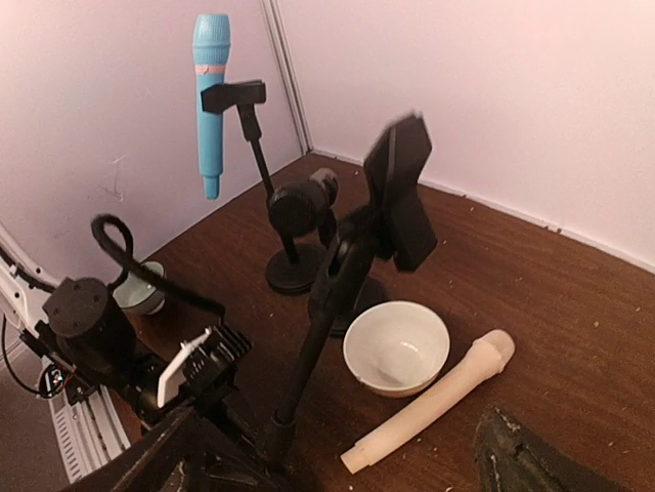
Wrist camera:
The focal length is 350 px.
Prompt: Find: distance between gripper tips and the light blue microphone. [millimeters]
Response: 387mm

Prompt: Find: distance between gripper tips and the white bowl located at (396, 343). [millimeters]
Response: 336mm

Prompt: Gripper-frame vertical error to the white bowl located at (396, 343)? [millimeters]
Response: down 191mm

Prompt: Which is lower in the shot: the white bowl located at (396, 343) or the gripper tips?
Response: the gripper tips

